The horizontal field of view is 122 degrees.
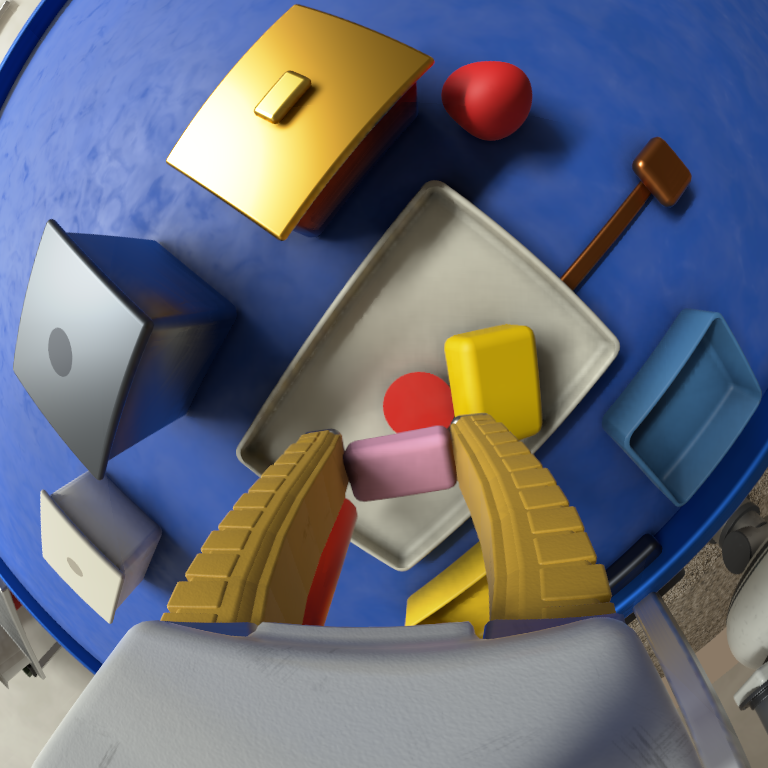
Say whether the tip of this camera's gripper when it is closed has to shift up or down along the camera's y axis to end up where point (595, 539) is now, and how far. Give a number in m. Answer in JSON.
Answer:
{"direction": "down", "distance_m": 0.117}

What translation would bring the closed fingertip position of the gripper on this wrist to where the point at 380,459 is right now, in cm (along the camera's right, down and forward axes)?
(-0.8, 0.0, -1.1)

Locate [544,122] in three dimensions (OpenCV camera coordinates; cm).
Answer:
(12.1, -19.7, 20.2)

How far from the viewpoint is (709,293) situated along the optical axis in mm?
215

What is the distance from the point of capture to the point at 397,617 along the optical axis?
0.330 meters

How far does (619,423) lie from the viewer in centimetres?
22.5

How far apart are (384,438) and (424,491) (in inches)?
1.19

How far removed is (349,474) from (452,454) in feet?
0.154

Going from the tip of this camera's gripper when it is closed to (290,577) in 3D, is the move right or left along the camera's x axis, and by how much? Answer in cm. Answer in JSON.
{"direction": "left", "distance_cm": 3.2}

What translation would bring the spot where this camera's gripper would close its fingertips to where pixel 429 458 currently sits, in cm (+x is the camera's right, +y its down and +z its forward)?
(1.3, -0.1, -1.4)

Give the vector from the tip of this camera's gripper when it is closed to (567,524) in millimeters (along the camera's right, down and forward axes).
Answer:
(36, 1, -93)

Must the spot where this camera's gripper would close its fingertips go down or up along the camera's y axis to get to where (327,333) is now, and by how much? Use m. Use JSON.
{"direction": "up", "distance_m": 0.069}

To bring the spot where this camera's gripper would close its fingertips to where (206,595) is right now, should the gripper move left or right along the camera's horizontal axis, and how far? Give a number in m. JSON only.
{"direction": "left", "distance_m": 0.046}

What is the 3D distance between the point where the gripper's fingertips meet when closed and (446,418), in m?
0.089

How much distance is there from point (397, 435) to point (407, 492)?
0.087 ft

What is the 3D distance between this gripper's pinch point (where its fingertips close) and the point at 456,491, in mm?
135

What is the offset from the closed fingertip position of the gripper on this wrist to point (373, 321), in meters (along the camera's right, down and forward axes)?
(-0.014, -0.077, 0.086)

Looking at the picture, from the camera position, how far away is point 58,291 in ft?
0.499

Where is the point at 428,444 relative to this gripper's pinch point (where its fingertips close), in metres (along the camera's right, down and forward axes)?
(0.012, -0.007, -0.015)

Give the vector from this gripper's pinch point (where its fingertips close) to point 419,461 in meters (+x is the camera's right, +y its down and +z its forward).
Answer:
(0.009, 0.001, -0.013)
